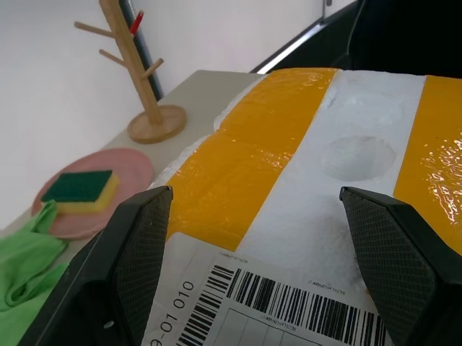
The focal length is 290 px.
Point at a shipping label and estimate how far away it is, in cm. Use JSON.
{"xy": [275, 302], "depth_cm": 9.3}
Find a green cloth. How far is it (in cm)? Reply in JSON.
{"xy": [21, 259], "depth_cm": 35.0}
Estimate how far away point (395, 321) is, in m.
0.071
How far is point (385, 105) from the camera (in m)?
0.150
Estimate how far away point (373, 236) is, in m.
0.084
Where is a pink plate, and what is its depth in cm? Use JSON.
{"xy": [138, 169], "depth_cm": 47.3}
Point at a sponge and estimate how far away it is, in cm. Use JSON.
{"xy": [80, 189], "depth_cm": 43.8}
